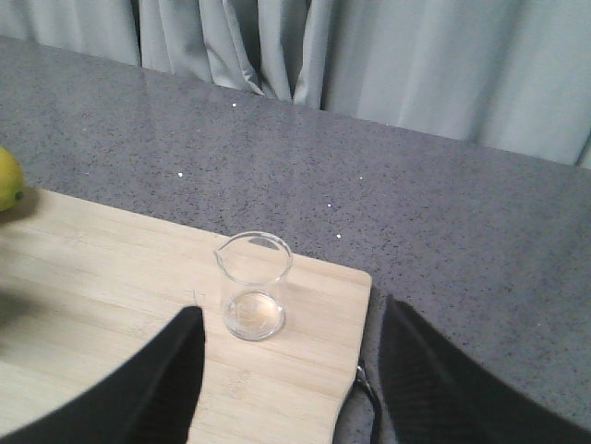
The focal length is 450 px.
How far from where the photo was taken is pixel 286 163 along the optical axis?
528mm

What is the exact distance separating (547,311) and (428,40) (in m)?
0.339

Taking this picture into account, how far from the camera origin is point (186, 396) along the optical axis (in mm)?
93

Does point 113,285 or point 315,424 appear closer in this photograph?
point 315,424

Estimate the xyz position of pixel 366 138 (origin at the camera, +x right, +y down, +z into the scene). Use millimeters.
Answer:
(88, -96, 593)

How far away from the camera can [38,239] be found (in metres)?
0.367

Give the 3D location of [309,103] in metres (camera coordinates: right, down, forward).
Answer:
(0.016, -0.155, 0.644)

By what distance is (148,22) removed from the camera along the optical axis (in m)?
0.652

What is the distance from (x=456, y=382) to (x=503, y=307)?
0.343 meters

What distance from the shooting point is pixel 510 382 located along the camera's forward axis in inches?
12.87

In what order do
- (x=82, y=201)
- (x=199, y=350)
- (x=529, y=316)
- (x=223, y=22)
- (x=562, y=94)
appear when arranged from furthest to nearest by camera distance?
(x=223, y=22)
(x=562, y=94)
(x=82, y=201)
(x=529, y=316)
(x=199, y=350)

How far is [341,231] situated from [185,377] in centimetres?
35.5

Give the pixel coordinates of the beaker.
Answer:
[251, 288]

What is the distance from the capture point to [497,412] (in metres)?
0.068

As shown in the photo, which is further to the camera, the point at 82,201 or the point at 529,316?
the point at 82,201

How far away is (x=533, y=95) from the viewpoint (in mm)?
567

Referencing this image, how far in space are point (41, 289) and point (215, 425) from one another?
16.6 cm

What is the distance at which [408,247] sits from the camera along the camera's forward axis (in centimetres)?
43.1
